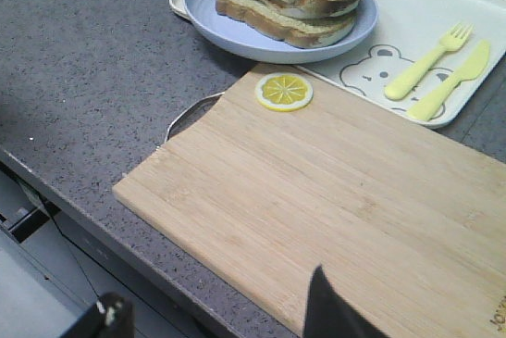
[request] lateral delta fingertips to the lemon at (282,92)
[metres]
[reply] 0.071 metres to the right, more or less.
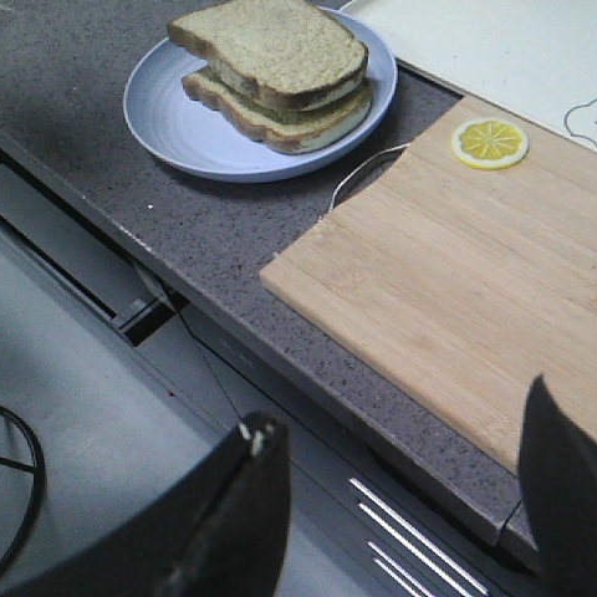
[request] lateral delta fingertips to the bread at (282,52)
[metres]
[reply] 0.088 metres to the left, more or less.
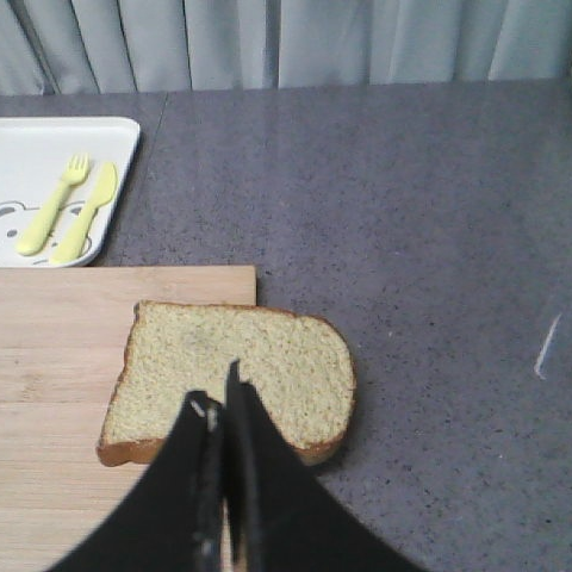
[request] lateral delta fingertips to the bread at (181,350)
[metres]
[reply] 0.023 metres to the left, more or less.
